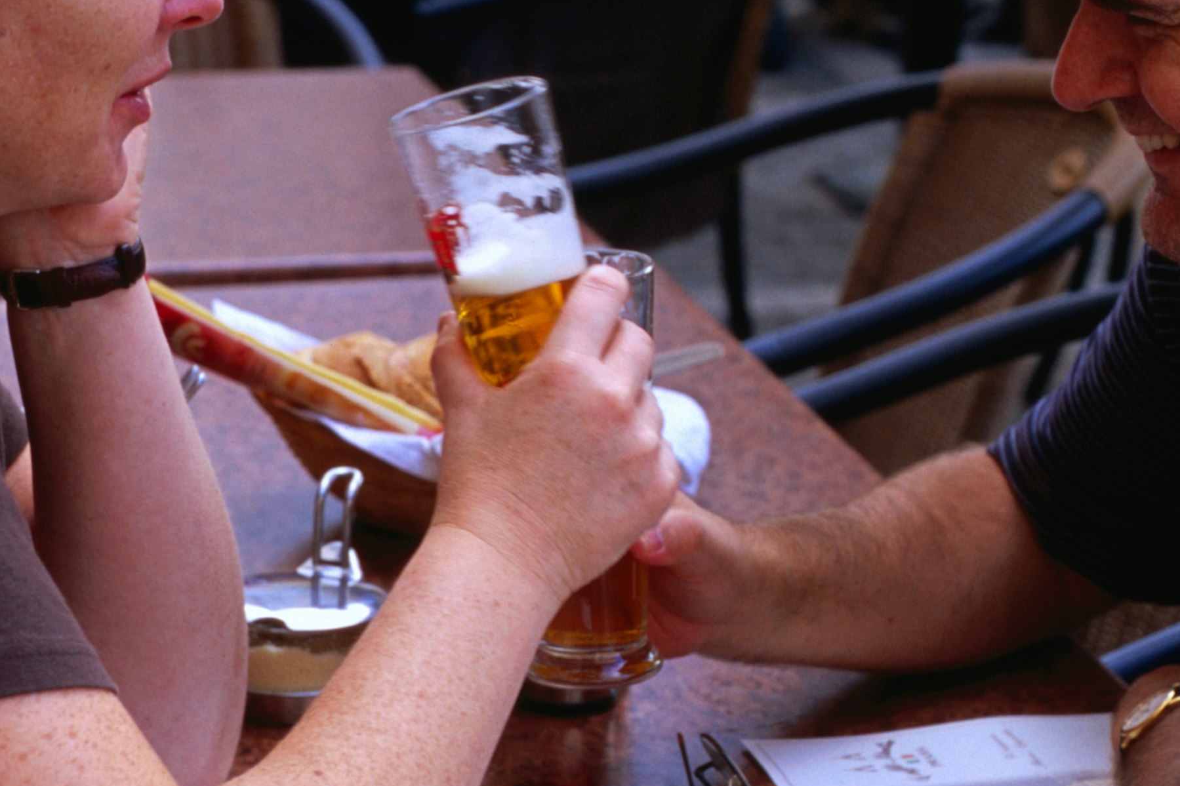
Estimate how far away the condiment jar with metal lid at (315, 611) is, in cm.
140.0
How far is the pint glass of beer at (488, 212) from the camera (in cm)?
123.1
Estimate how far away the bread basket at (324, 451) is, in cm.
154.7
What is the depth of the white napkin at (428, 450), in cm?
152.5
